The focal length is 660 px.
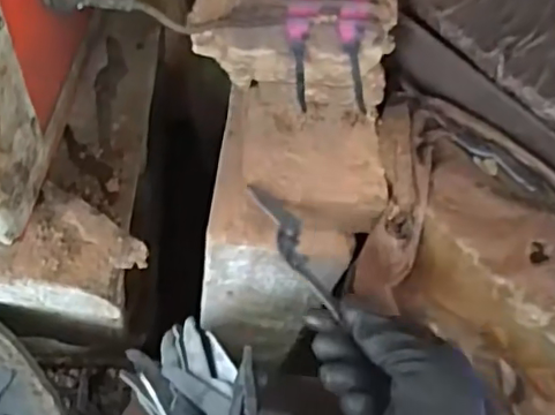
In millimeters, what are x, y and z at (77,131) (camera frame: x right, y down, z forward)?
(-211, -80, 688)

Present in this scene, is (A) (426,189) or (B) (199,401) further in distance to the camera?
(A) (426,189)

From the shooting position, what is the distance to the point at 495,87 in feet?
1.835

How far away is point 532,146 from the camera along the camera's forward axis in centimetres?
55.0

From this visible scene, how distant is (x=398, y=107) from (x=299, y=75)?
0.101 metres

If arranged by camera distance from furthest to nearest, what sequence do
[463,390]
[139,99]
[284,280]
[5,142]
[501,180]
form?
[139,99] → [284,280] → [501,180] → [5,142] → [463,390]

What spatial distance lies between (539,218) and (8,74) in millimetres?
415

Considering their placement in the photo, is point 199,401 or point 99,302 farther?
point 99,302

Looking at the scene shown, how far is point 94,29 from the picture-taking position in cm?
65.8

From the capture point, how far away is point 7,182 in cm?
50.5

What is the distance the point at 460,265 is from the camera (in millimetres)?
527

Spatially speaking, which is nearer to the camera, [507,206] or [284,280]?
[507,206]

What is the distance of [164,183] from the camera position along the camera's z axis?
2.996 feet

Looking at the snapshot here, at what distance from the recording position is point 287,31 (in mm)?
535

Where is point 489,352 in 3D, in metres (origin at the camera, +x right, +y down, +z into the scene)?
(0.172, 0.118, 0.560)

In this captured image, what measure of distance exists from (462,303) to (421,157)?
12.1cm

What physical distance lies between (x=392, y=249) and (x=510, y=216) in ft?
0.305

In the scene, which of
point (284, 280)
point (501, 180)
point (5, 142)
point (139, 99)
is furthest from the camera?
point (139, 99)

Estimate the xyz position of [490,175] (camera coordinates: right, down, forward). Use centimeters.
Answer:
(17.1, -2.6, 54.8)

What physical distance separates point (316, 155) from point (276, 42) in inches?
3.84

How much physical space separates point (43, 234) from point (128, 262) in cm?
9.4

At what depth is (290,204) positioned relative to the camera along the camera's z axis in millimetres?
522

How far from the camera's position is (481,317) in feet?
1.751
